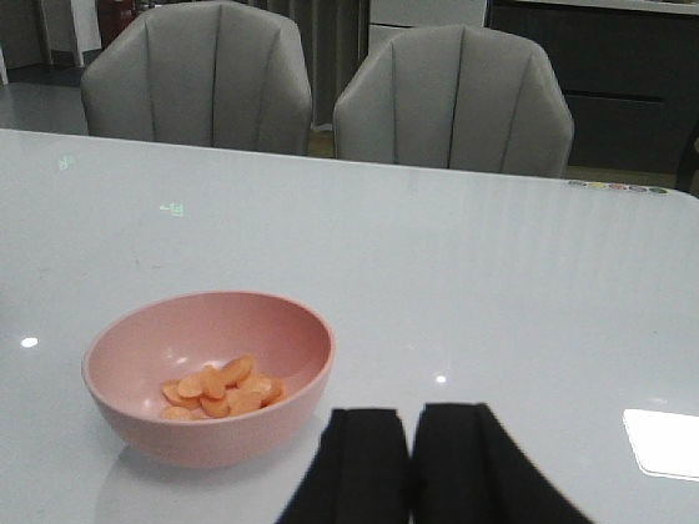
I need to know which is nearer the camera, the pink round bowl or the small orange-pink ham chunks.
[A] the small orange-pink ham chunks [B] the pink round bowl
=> [B]
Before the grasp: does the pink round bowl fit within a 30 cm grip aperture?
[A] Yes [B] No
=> [A]
